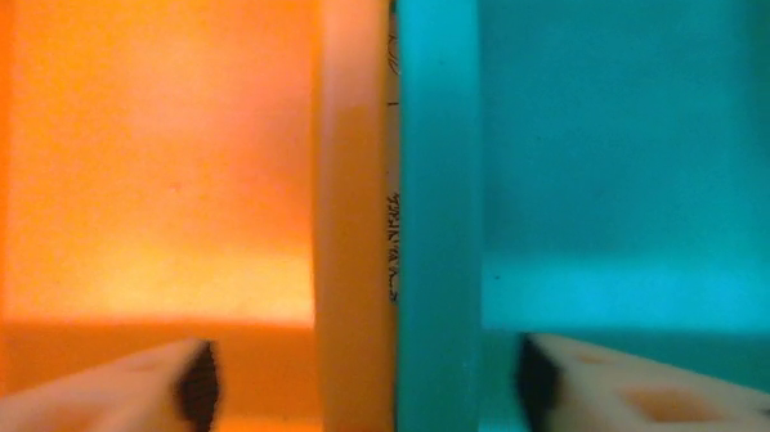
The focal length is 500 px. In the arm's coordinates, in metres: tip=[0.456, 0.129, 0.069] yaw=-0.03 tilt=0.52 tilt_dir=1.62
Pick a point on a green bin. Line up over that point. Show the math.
Green bin: pixel (616, 91)
Going straight down, the gripper lands at: (368, 359)
Error right in the image ≈ 0.070 m
Error up in the image ≈ 0.059 m
Image right, in the arm's axes = (cos(yaw), sin(yaw)) = (cos(-0.03), sin(-0.03)) = (1.000, -0.030)
Image up, in the arm's axes = (-sin(yaw), cos(yaw)) = (0.030, 1.000)
Move = error right × image right + error up × image up = 0.070 × (1.000, -0.030) + 0.059 × (0.030, 1.000) = (0.072, 0.057) m
New position = tip + move = (0.456, 0.129) + (0.072, 0.057) = (0.528, 0.186) m
Distance to move = √(0.072² + 0.057²) = 0.092 m
Already lined up (within 0.02 m)? 0.092 ≥ 0.02, so no
